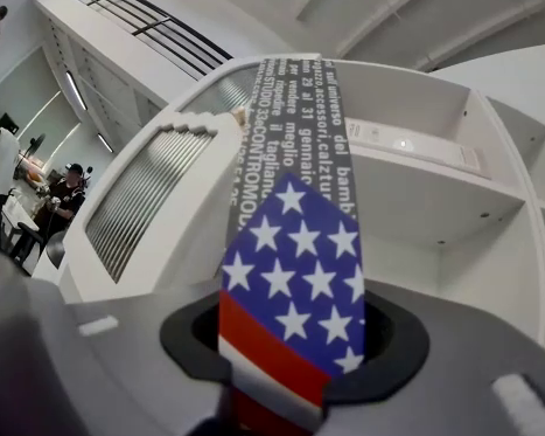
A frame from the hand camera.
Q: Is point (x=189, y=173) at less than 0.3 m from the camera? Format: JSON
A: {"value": true}
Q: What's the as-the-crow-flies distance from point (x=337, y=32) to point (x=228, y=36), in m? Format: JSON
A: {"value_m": 2.016}
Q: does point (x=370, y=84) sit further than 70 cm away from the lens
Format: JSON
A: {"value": false}
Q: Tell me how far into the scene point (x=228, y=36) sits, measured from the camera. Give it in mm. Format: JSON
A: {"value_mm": 1960}
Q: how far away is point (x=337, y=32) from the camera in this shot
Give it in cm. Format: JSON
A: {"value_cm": 201.9}
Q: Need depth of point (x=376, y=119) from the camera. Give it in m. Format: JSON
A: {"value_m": 0.391}
